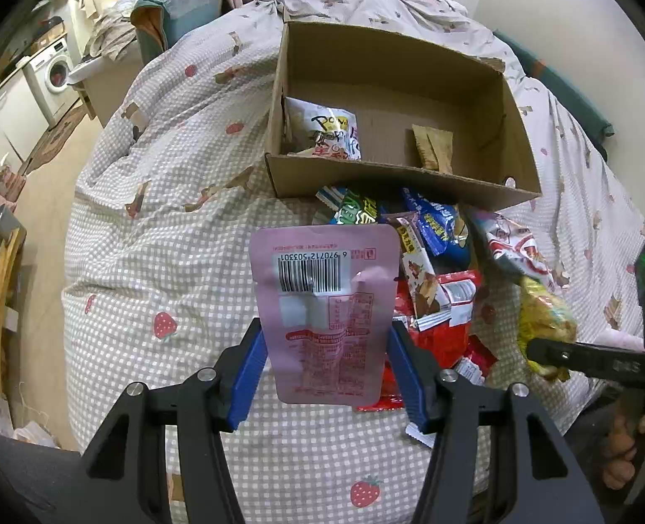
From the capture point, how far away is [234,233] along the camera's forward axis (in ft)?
0.698

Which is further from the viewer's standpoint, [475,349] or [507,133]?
[507,133]

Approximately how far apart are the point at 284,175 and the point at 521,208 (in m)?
0.324

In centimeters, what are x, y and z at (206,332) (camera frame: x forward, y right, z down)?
(18.1, -9.0, 5.5)

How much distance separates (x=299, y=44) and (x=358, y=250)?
266mm

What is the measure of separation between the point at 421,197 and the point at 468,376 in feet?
0.503

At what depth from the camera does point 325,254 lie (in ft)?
0.318

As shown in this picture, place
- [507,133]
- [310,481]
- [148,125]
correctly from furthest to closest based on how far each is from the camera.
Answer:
[148,125] > [507,133] > [310,481]

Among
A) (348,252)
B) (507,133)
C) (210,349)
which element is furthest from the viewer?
(507,133)

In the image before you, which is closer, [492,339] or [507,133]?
[492,339]

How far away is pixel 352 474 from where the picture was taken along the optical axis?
0.135 m

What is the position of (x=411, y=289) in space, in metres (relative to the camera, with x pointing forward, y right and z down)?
(0.163, 0.059, 0.018)

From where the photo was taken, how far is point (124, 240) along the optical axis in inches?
8.31

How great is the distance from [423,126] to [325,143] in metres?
0.160

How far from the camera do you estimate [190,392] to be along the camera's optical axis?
64mm

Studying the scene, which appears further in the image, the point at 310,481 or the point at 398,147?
the point at 398,147

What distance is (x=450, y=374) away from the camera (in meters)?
0.072

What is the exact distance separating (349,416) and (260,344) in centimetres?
11.3

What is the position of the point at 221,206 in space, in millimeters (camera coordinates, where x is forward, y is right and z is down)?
(221, -93, -51)

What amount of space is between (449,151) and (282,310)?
293mm

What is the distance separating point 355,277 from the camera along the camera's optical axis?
3.92 inches

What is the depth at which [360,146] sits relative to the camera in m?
0.272

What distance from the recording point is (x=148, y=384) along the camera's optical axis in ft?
0.502
